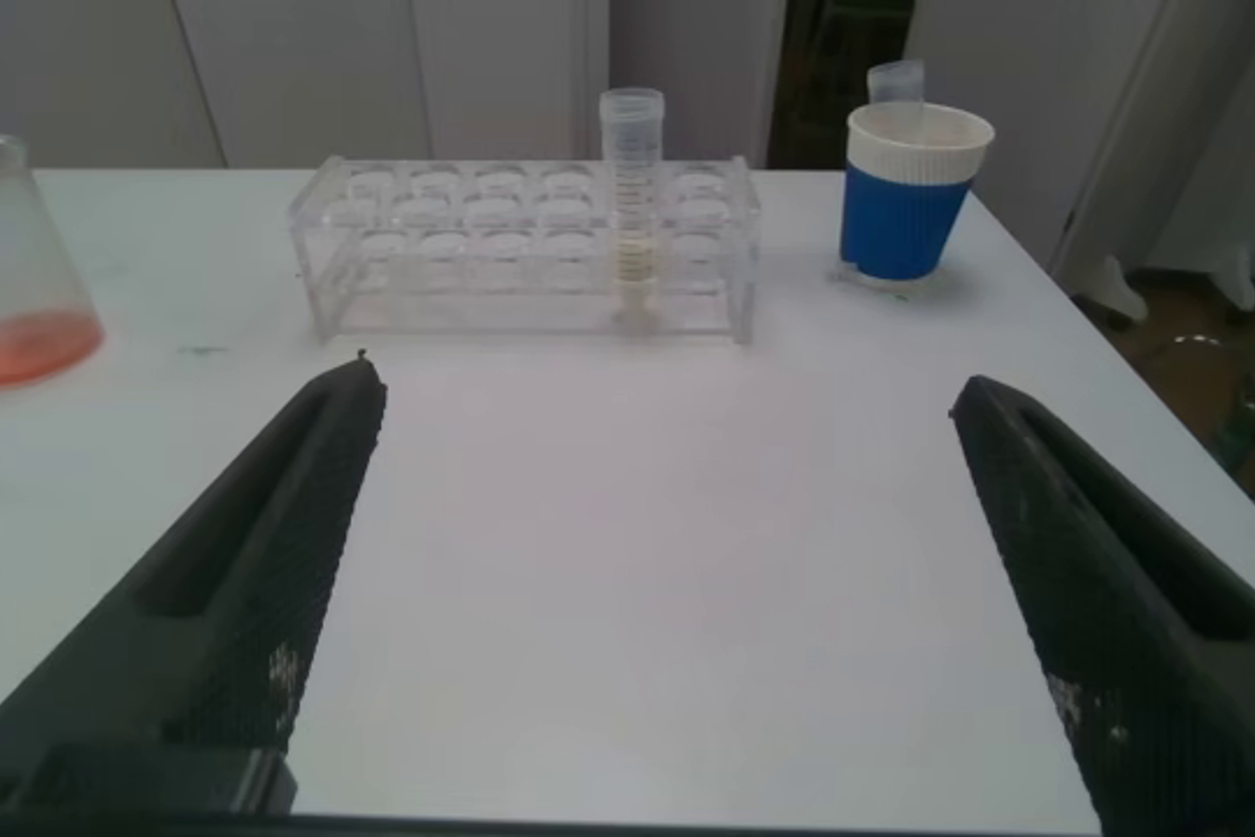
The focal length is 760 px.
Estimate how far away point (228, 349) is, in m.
0.413
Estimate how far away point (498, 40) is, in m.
1.118
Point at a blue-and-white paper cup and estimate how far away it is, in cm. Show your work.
Position in the image: (907, 131)
Opposite edges: (910, 287), (922, 106)
Size in the image = √((922 − 910)² + (287 − 106)²) = 181 px
Actual size ≈ 10.4 cm
Depth = focal length × actual size / size in the image = 760 × 10.4 / 181 = 43.7 cm
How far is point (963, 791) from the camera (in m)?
0.228
